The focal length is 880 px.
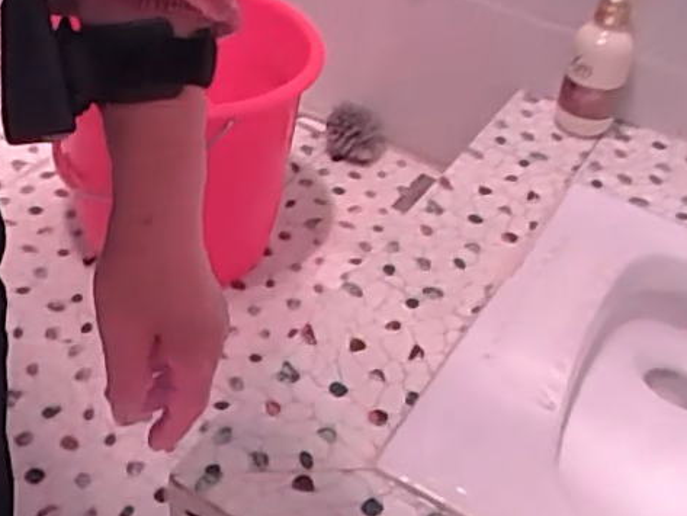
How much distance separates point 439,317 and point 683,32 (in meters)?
0.574

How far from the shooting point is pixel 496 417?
804mm

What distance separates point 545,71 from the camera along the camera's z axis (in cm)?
113.5

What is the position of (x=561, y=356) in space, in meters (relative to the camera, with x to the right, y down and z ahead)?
(0.202, 0.092, 0.826)

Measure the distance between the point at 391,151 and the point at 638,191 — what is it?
417 millimetres

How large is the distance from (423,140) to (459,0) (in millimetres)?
222

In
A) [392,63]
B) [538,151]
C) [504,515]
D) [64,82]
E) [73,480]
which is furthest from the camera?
[392,63]

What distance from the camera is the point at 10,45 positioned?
41.6cm

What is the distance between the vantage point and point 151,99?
1.357 feet

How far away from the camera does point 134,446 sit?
92.6 cm

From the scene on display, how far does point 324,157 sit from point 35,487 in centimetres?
66.5

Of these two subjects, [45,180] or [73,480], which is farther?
[45,180]

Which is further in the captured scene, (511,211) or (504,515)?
(511,211)

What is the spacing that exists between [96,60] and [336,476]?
0.428 m

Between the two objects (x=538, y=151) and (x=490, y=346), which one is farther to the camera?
(x=538, y=151)

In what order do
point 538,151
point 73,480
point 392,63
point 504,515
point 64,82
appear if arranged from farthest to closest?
point 392,63 > point 538,151 > point 73,480 > point 504,515 > point 64,82

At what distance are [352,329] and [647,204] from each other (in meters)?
0.411

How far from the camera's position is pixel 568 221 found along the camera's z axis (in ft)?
3.305

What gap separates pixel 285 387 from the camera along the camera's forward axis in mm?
795

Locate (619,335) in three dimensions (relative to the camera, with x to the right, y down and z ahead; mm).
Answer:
(325, 91, 1048)

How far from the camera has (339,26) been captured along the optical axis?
141.0 cm

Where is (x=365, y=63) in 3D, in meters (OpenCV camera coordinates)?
(0.034, -0.306, 1.384)

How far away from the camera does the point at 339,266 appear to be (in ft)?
3.817
